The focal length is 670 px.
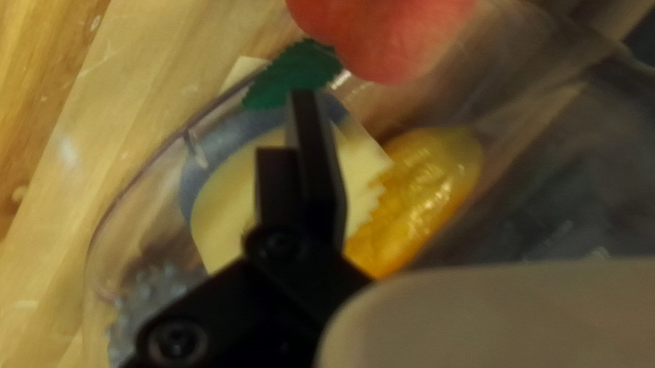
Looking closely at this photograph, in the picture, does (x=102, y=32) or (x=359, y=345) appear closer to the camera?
(x=359, y=345)

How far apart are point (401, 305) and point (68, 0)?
0.197 m

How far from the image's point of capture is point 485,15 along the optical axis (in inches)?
14.01

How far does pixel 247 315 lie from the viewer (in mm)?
99

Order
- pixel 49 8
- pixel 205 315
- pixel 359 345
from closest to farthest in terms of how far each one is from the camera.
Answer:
pixel 359 345
pixel 205 315
pixel 49 8

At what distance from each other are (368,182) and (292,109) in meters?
0.221

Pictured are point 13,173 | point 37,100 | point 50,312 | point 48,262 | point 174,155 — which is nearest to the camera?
point 37,100

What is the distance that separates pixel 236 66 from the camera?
0.300m

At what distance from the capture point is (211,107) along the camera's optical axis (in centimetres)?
30.4

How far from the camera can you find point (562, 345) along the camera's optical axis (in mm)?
75

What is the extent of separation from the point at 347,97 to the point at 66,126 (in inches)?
5.77

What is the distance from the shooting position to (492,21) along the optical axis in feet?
1.166

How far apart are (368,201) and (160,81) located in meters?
0.133

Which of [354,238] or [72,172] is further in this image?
[354,238]

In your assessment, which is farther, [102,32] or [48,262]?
[48,262]

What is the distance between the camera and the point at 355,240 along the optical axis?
15.00 inches

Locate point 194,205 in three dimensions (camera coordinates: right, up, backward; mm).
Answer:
(-64, -10, -320)

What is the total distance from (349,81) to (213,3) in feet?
0.321

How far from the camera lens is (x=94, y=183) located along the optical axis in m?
0.307

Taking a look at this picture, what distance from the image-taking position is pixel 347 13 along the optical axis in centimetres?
23.3

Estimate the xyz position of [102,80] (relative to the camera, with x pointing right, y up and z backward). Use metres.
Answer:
(-0.091, 0.042, -0.263)

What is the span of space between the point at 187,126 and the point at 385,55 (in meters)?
0.111

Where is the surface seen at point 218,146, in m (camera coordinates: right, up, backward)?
(-0.051, 0.018, -0.309)
